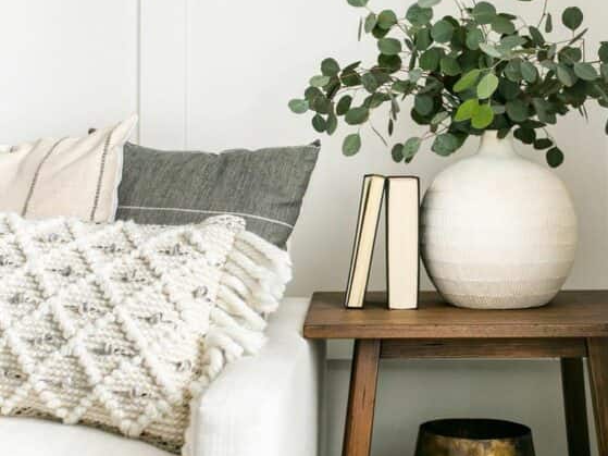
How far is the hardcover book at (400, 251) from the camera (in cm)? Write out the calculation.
Endpoints: (402, 176), (402, 310)
Actual span ≈ 22.9 cm
Span in the image = 310 - 176 = 134 px
Focal length ≈ 1020 px
Depth = focal length · actual span / span in the image = 1020 · 22.9 / 134 = 174.3 cm
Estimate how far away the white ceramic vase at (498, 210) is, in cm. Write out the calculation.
Endpoints: (492, 132), (492, 309)
Actual span ≈ 30.0 cm
Span in the image = 309 - 132 = 177 px
Depth = focal length · actual span / span in the image = 1020 · 30.0 / 177 = 172.9 cm
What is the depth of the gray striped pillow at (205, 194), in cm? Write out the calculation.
Endpoints: (122, 170), (305, 196)
Actual span ≈ 31.6 cm
Span in the image = √((305 - 122)² + (196 - 170)²) = 185 px
Depth = focal length · actual span / span in the image = 1020 · 31.6 / 185 = 174.2 cm
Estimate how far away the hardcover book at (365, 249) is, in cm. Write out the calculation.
Endpoints: (375, 174), (355, 308)
Actual span ≈ 23.4 cm
Span in the image = √((375 - 355)² + (308 - 174)²) = 135 px
Depth = focal length · actual span / span in the image = 1020 · 23.4 / 135 = 176.8 cm
